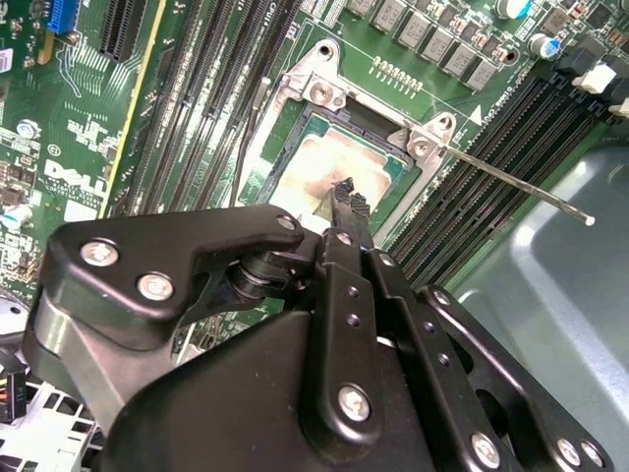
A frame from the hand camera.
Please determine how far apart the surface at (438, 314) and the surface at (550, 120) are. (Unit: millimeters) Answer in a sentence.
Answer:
In the real scene, the surface at (438, 314) and the surface at (550, 120) are separated by 102 millimeters, point to point.
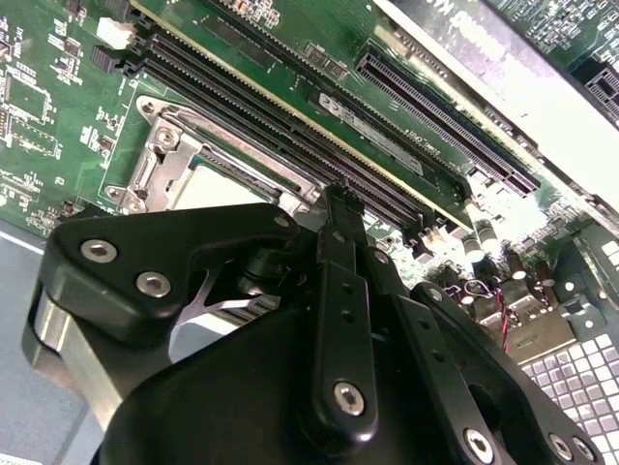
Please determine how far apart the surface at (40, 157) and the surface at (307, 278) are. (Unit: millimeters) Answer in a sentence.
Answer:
In the real scene, the surface at (40, 157) and the surface at (307, 278) are separated by 157 millimeters, point to point.
